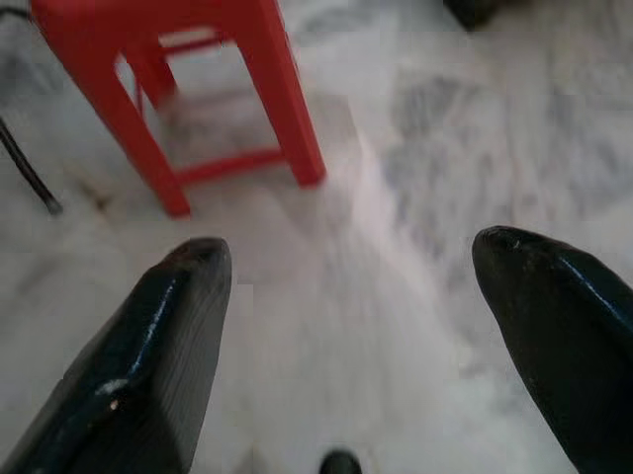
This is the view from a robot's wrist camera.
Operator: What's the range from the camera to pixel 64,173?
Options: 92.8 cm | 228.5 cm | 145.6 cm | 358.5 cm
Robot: 92.8 cm
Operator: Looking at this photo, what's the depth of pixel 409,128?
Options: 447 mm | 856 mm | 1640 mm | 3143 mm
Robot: 856 mm
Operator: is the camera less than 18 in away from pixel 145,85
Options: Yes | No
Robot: No
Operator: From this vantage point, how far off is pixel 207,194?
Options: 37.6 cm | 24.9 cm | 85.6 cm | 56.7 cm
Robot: 85.6 cm
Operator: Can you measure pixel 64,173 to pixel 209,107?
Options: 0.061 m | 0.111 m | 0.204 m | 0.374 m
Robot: 0.374 m
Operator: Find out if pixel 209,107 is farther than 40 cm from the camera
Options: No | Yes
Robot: Yes
